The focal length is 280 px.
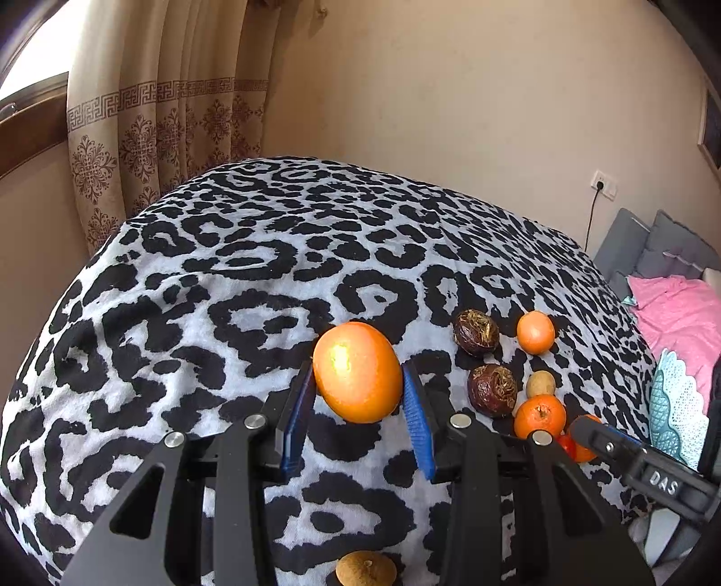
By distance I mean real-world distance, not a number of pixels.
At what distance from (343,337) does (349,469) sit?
0.080m

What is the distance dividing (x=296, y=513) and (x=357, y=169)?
18.24 inches

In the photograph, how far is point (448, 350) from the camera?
20.4cm

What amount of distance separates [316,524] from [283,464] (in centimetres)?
8.2

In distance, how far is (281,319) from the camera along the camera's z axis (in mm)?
192

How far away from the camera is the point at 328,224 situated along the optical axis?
0.290 m

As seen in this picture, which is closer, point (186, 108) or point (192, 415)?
point (192, 415)

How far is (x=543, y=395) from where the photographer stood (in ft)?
0.503

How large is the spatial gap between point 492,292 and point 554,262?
218mm

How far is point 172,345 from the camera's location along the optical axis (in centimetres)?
15.3

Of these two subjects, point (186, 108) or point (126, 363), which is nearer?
point (126, 363)

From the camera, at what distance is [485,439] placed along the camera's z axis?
63 mm

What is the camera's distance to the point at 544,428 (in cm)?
13.7

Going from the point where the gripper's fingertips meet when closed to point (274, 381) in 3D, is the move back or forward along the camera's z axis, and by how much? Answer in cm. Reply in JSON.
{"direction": "forward", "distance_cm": 2.8}

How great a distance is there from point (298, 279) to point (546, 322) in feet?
0.724

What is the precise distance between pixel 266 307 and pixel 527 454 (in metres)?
0.184

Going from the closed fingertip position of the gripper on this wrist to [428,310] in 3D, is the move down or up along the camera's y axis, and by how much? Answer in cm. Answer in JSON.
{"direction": "up", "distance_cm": 2.4}

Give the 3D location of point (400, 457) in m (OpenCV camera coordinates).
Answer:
(0.025, 0.092, 0.140)

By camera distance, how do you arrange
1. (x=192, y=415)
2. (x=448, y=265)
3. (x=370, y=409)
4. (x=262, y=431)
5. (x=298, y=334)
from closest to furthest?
1. (x=262, y=431)
2. (x=370, y=409)
3. (x=192, y=415)
4. (x=298, y=334)
5. (x=448, y=265)

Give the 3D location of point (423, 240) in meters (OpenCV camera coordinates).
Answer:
(0.075, -0.064, 0.304)

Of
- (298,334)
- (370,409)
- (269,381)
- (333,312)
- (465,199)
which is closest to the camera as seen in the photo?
(370,409)

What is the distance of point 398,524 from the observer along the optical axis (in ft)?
0.359

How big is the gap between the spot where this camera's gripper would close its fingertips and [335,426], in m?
0.044

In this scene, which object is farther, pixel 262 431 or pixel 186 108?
pixel 186 108

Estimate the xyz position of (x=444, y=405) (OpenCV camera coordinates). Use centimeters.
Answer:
(2.9, 3.5, 8.4)

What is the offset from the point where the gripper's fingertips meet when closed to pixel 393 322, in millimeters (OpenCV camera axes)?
(28, -16, 82)

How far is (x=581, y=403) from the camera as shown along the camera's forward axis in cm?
18.1
